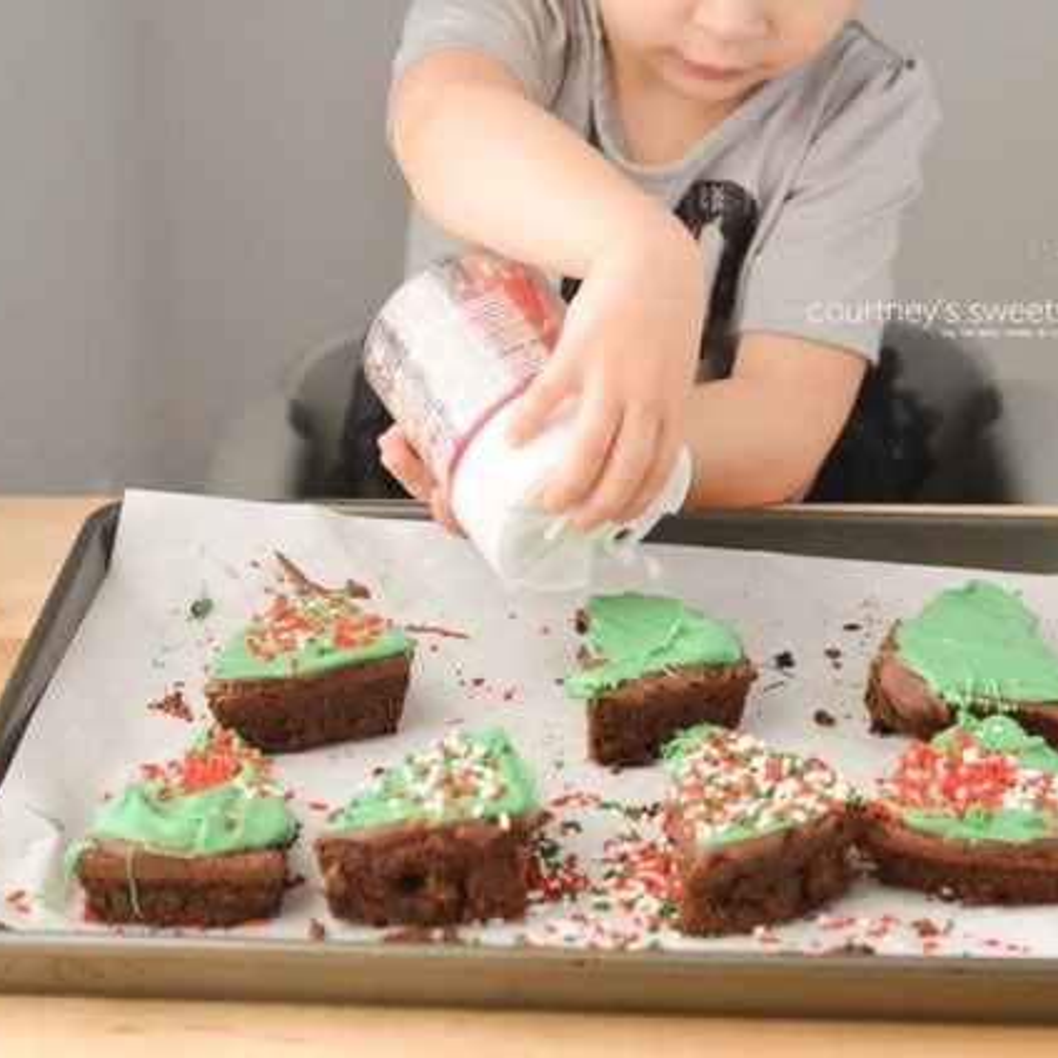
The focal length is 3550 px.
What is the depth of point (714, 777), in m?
1.084
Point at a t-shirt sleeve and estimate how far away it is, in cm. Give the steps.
Position in the image: (844, 218)
Endpoints: (797, 335), (909, 63)
Span in the image = sqrt((909 - 797)^2 + (335 - 63)^2) = 294 px
Physical span: about 11.7 cm
Depth = focal length * physical span / span in the image = 3550 * 11.7 / 294 = 141.3 cm
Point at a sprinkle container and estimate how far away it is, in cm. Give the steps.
Position in the image: (472, 407)
Endpoints: (422, 270), (580, 585)
Span in the image = sqrt((580 - 422)^2 + (585 - 270)^2) = 352 px
Physical span: about 11.2 cm
Depth = focal length * physical span / span in the image = 3550 * 11.2 / 352 = 113.0 cm
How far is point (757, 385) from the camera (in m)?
1.362
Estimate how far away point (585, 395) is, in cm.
109.8
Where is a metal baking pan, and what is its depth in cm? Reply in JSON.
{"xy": [692, 974], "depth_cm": 100.6}
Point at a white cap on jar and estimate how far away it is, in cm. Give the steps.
Position in the image: (525, 517)
Endpoints: (452, 477), (640, 540)
Span in the image = sqrt((640 - 452)^2 + (540 - 477)^2) = 198 px
Physical span: about 6.2 cm
Depth = focal length * physical span / span in the image = 3550 * 6.2 / 198 = 111.2 cm
